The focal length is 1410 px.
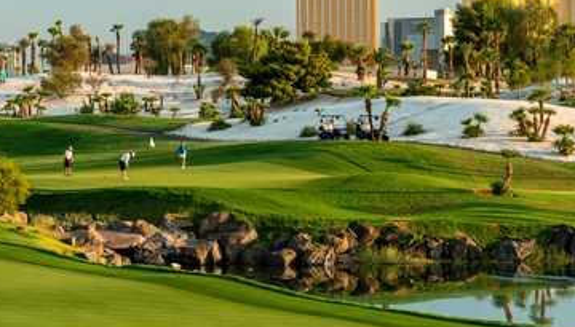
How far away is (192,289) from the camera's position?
109 feet

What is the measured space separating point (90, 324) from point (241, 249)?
103ft

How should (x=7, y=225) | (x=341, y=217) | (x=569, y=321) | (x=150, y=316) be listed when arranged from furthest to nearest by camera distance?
(x=341, y=217) → (x=7, y=225) → (x=569, y=321) → (x=150, y=316)

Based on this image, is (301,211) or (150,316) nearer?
(150,316)

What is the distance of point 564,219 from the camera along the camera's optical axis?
62.3 m

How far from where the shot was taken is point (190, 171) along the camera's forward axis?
78.8m

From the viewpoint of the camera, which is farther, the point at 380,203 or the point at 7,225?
the point at 380,203

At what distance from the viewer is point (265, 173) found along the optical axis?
255 feet

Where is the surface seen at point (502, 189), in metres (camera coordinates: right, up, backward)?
(10.48, -1.25, -68.82)

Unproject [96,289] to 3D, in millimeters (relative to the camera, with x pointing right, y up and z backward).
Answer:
(-4358, -2880, -32343)

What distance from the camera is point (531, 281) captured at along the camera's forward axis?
51631mm

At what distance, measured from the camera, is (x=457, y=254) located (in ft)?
189

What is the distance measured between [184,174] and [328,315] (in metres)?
46.7

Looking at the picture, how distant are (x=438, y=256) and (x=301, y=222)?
6.01 meters

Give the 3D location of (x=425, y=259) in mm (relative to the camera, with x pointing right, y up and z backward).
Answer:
(5610, -3889, -57390)

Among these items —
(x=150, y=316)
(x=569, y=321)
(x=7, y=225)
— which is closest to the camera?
(x=150, y=316)

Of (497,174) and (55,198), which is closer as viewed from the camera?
(55,198)

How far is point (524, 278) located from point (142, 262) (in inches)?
569

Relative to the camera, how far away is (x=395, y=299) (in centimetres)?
4638

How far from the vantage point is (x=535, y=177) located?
79.6 metres

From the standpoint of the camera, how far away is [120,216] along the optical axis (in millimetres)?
62921

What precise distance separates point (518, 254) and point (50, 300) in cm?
3088

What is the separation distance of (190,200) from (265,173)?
617 inches
